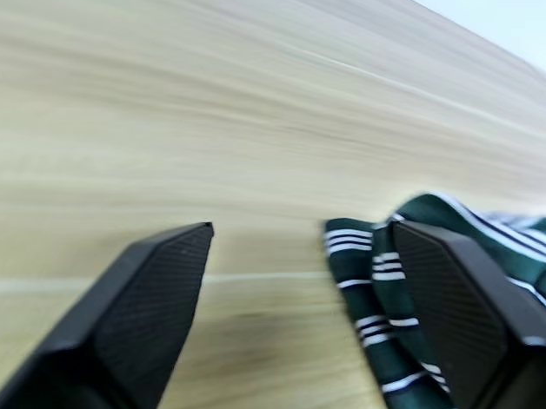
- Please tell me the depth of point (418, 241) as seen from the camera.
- The camera sees point (418, 241) at a depth of 3.0 inches.
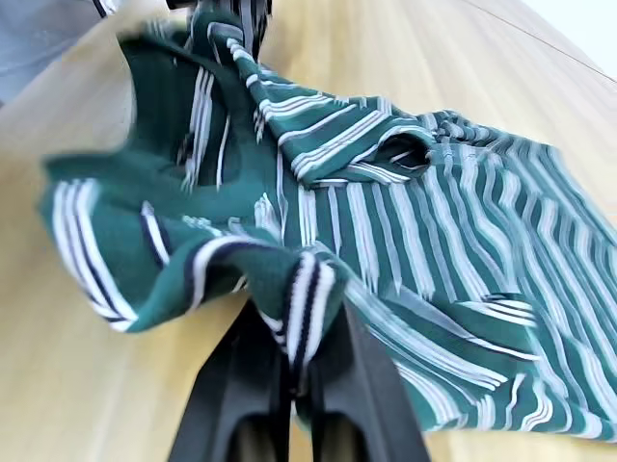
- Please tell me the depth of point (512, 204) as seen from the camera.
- The camera sees point (512, 204) at a depth of 10.0 inches.
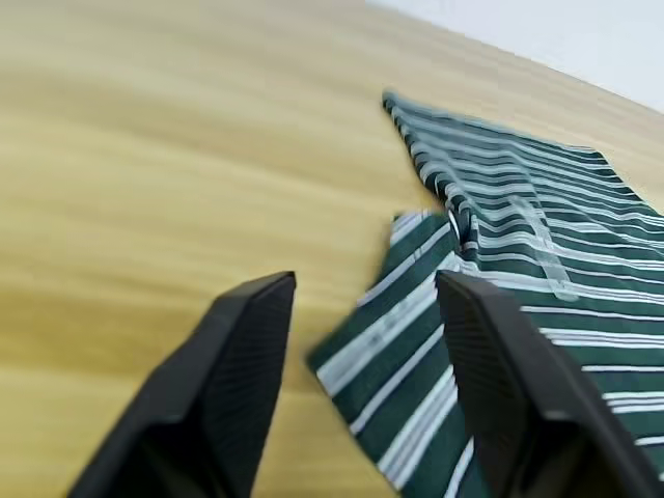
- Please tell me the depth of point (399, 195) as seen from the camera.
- The camera sees point (399, 195) at a depth of 8.8 inches.
